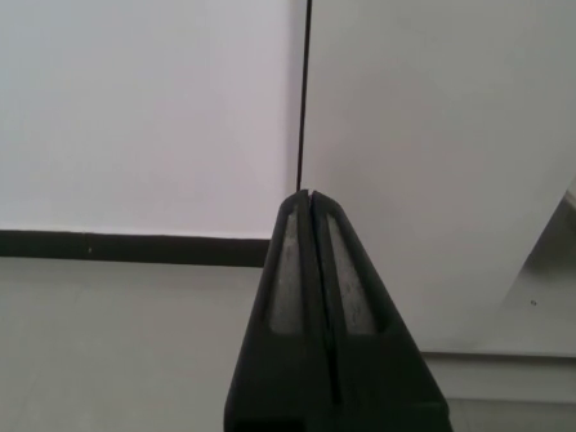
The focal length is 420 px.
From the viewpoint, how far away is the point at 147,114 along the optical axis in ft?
2.066

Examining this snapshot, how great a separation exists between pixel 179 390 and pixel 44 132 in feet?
1.496

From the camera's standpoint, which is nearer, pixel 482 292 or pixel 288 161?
pixel 482 292

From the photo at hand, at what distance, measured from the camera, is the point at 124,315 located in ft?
2.384

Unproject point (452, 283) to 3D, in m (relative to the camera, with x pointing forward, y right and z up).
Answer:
(0.454, 0.177, -0.072)

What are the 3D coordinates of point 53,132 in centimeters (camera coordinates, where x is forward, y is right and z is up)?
(65.0, -37.0, 13.2)

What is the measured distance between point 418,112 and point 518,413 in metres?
0.545

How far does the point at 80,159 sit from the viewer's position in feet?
2.232

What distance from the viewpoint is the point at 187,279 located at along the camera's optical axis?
2.609ft

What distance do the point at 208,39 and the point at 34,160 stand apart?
0.368 metres

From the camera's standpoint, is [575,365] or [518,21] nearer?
[518,21]

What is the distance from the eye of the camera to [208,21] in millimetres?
546

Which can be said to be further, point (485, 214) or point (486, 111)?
point (485, 214)

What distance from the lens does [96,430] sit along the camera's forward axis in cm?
58.1

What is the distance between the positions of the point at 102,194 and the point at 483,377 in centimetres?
69.6

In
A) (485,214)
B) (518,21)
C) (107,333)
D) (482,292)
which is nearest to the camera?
(518,21)

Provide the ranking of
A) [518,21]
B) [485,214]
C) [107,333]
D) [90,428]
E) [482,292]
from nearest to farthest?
1. [518,21]
2. [485,214]
3. [482,292]
4. [90,428]
5. [107,333]

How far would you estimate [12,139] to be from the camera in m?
0.660

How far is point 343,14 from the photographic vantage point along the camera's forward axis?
0.278 m

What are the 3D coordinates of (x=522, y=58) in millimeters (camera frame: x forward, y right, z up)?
(300, 165, 111)

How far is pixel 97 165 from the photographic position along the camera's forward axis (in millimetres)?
689

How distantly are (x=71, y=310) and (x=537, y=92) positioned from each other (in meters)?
0.754

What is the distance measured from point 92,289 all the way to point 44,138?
0.283m
